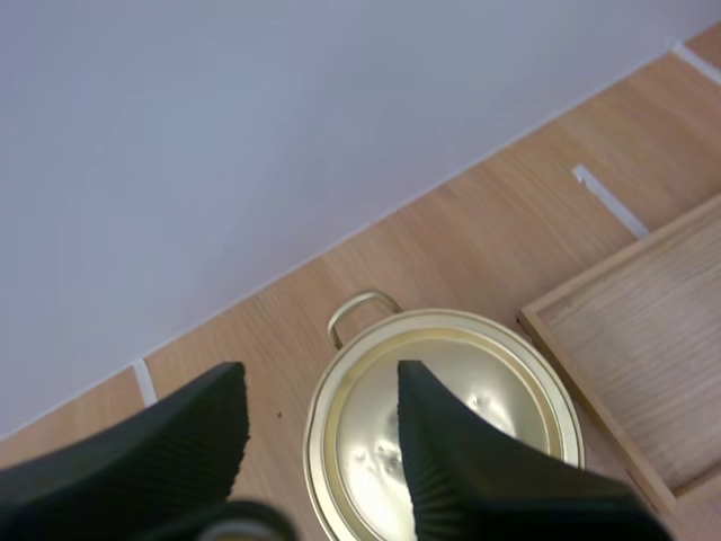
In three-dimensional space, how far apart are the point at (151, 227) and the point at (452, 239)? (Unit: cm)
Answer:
About 24.9 centimeters.
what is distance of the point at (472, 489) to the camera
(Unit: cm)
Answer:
About 5.6 centimeters.
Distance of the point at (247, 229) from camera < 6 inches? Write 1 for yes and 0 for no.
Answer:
0
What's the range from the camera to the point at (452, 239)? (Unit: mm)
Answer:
About 403 millimeters.
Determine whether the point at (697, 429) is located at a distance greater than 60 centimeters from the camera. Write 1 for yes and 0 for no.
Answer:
0
